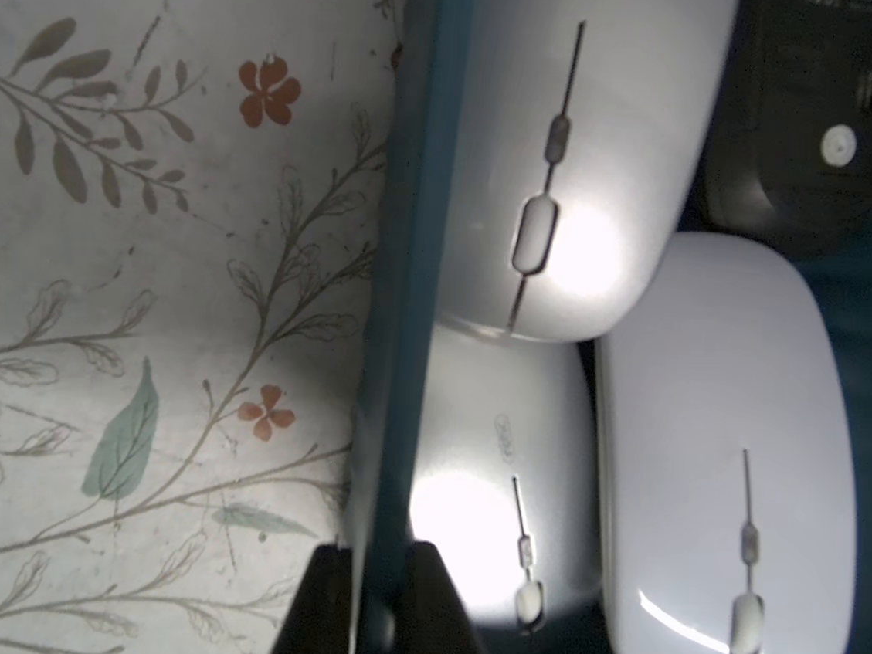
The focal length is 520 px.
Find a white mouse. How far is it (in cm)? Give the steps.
Pixel: (725, 443)
Edge pixels: (600, 478), (852, 468)
Size in the image = √((852 - 600)² + (478 - 468)²) = 252 px
Actual size ≈ 5.7 cm
Depth = focal length × actual size / size in the image = 520 × 5.7 / 252 = 11.8 cm
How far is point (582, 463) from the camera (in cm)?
13.6
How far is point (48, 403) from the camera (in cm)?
12.7
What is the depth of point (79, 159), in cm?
12.4
